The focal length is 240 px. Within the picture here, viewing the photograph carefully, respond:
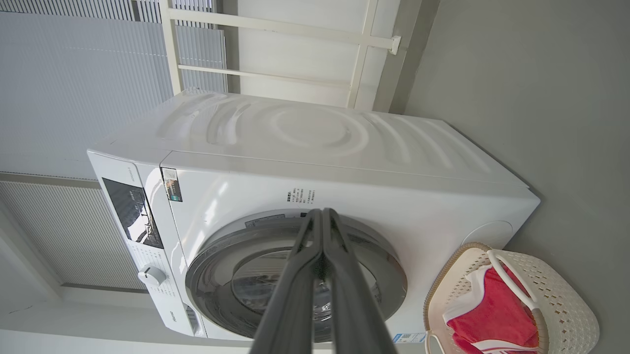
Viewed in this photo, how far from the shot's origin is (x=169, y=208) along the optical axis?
1.398 feet

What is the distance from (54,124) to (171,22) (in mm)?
932

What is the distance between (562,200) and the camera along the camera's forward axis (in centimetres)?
40.4

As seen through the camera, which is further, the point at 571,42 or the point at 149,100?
the point at 149,100

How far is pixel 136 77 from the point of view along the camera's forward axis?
1.121 metres

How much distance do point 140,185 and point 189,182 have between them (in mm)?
85

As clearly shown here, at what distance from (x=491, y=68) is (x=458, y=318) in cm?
59.0

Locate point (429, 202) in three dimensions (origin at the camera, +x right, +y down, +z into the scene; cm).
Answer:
(20.7, 4.6, 42.5)

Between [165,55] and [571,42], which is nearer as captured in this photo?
[571,42]

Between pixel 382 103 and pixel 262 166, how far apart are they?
904 millimetres

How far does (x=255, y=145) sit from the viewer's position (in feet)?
1.523

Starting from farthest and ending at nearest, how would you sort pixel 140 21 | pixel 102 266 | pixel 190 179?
1. pixel 102 266
2. pixel 140 21
3. pixel 190 179

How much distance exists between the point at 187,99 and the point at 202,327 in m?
0.594

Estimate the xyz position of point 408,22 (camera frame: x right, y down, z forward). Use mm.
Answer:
(383, -612, 937)

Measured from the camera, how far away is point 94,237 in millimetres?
1600

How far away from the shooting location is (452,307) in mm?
472

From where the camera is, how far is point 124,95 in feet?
3.813

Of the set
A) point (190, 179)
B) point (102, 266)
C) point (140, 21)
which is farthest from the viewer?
point (102, 266)

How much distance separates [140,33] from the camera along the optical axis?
3.366ft

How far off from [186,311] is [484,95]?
94.3cm

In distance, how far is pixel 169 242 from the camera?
47.0cm

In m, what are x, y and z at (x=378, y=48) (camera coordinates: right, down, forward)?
(0.303, -0.581, 1.086)

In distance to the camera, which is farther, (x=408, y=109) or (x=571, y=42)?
(x=408, y=109)
